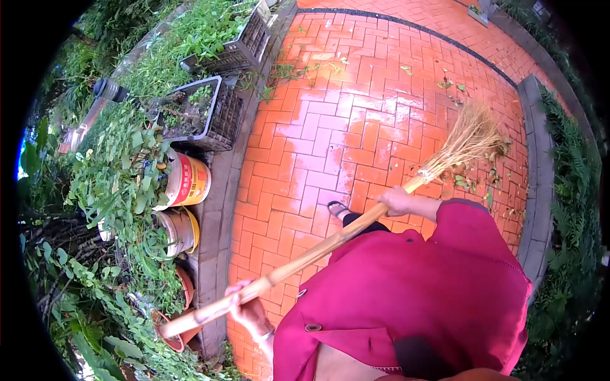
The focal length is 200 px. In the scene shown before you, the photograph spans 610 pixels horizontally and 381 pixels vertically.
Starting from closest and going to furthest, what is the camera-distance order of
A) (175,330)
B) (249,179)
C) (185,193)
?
(175,330) < (185,193) < (249,179)

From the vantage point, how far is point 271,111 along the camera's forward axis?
1275 millimetres

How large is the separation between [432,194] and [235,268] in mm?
1471

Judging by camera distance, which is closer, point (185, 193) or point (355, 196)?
point (185, 193)

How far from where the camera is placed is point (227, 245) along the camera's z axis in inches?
51.47

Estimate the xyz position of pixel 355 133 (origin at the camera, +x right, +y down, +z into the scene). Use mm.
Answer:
(243, -427, 1193)

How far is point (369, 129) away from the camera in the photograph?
46.35 inches

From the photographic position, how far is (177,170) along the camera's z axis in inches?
27.85

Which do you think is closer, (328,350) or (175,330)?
(328,350)

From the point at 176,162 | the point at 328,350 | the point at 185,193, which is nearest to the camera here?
the point at 328,350

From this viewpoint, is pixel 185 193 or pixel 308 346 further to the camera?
pixel 185 193

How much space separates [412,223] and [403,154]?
439 millimetres

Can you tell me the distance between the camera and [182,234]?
84.4 cm

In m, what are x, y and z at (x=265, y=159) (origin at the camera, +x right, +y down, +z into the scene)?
(-0.355, -0.277, 1.281)

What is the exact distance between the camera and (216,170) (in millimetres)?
1061

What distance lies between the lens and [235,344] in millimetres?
1344

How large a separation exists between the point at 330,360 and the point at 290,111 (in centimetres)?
137.0

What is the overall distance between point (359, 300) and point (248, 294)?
0.240 metres

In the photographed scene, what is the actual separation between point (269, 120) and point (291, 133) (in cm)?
21.3

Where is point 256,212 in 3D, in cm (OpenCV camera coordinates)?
(-41.7, 8.3, 129.7)

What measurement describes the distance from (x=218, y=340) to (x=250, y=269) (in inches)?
32.33

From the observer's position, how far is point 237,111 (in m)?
0.912

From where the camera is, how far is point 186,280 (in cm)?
90.2
